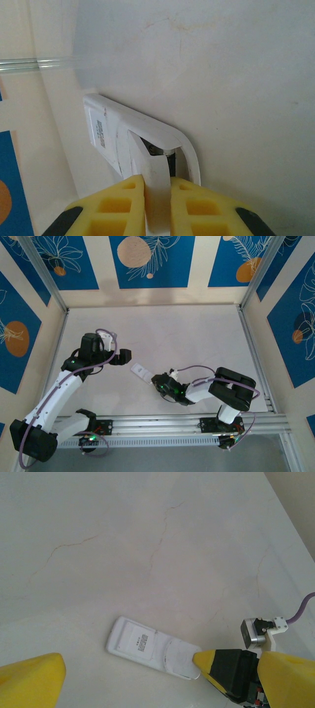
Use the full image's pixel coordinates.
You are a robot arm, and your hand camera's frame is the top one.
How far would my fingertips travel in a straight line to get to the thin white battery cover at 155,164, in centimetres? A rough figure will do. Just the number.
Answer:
2
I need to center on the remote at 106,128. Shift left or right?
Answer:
left
